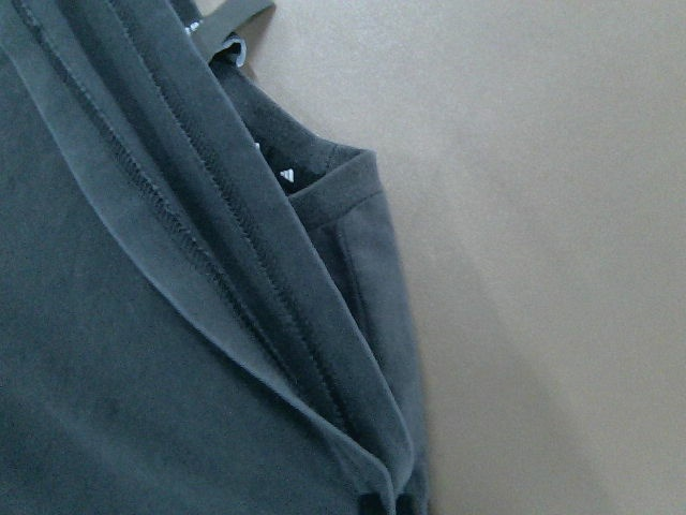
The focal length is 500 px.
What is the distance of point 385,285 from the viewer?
0.591 ft

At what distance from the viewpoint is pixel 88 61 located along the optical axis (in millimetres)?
184

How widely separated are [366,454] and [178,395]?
7.0 centimetres

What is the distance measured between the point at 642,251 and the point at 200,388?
0.166 metres

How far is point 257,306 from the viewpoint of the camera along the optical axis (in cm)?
17.3

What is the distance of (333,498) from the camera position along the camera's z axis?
6.67 inches

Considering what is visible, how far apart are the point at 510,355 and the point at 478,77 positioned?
4.16 inches

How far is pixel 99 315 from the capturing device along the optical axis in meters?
0.189

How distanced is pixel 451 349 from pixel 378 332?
29 mm

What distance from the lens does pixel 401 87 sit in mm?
194

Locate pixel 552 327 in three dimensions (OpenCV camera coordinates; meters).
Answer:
(0.075, 0.026, 0.179)

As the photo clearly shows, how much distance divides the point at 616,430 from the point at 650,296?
0.048 meters

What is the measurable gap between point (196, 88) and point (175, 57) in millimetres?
14

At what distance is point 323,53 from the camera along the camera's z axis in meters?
0.200

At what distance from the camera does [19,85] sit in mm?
197

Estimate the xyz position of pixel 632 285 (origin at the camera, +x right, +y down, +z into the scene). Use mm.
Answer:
(103, 11, 176)

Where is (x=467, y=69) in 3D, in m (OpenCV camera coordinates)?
(0.048, -0.072, 0.191)

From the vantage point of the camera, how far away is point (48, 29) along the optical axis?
7.38 inches
